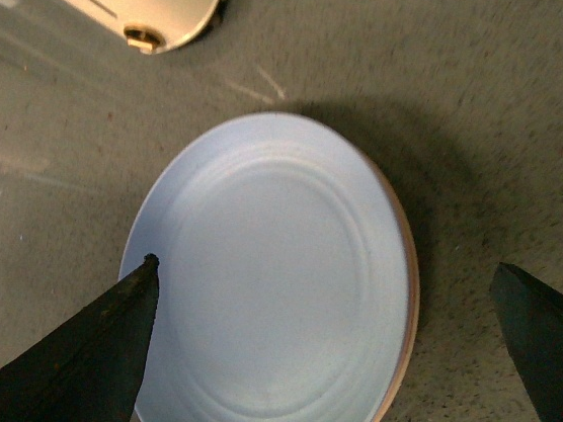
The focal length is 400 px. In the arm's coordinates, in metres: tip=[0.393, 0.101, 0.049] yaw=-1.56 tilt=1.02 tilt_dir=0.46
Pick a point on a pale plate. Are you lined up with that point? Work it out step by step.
Pale plate: pixel (277, 234)
Going straight down, the gripper lands at: (461, 308)
Gap right in the picture ~ -0.106 m
Gap up in the picture ~ 0.049 m
Picture right, in the arm's axes = (cos(yaw), sin(yaw)) = (cos(-1.56), sin(-1.56)) = (0.011, -1.000)
Picture up, in the arm's axes = (-sin(yaw), cos(yaw)) = (1.000, 0.011)
Move = gap right * picture right + gap up * picture up = -0.106 * (0.011, -1.000) + 0.049 * (1.000, 0.011) = (0.048, 0.107) m
New position = tip + move = (0.393, 0.101) + (0.048, 0.107) = (0.441, 0.208) m
Distance to move = sqrt(0.048**2 + 0.107**2) = 0.117 m
Lined up (within 0.02 m)? 0.117 >= 0.02, so no
